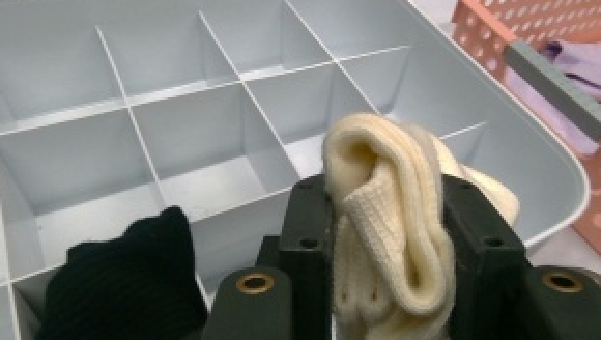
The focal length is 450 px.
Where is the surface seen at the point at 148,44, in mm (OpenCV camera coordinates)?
(-97, -80, 297)

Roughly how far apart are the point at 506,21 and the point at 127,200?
31.0 cm

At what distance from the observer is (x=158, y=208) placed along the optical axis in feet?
0.857

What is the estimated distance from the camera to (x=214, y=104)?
10.09 inches

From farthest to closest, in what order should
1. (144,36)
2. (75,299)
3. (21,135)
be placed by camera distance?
1. (144,36)
2. (21,135)
3. (75,299)

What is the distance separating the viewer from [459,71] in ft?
0.870

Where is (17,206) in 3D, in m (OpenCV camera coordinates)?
(-0.132, 0.017, 0.219)

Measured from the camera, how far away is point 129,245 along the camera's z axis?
16.6cm

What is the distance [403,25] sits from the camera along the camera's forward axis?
30.0 centimetres

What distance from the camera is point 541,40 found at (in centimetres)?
39.3

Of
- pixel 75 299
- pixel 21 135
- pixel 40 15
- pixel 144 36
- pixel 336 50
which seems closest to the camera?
pixel 75 299

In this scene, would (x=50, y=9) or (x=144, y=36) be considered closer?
(x=50, y=9)

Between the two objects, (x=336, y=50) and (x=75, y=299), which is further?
(x=336, y=50)

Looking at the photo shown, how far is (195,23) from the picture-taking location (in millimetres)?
303

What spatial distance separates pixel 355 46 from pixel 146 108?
0.173 metres

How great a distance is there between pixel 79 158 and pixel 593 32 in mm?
462

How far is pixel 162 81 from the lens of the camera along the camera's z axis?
31.8cm

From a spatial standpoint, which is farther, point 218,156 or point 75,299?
point 218,156

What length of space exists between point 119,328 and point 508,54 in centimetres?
25.5

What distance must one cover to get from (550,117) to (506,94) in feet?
0.401

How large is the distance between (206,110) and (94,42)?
8.7cm

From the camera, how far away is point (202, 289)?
176mm

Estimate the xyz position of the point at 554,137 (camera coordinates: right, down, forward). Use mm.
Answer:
(129, -16, 219)
